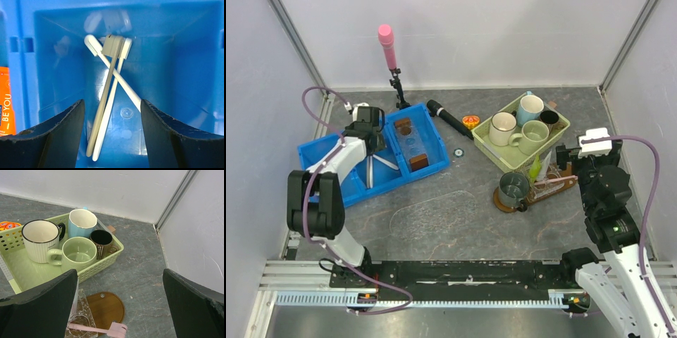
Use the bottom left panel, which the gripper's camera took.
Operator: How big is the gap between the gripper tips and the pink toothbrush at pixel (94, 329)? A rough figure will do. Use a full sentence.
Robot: Distance from the claw tips to the pink toothbrush at pixel (94, 329) is estimated at 170 millimeters.
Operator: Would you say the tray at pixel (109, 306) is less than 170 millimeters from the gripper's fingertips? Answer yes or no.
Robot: No.
